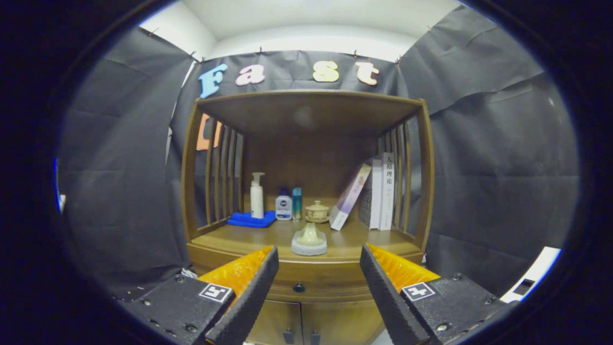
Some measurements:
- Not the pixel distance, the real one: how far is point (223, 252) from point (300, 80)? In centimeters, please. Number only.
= 125.9
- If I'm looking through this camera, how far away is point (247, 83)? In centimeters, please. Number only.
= 110.7
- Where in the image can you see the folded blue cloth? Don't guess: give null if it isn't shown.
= (247, 220)
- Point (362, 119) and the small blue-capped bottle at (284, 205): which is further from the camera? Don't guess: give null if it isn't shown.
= small blue-capped bottle at (284, 205)
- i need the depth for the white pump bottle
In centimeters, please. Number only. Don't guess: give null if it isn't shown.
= 59.5
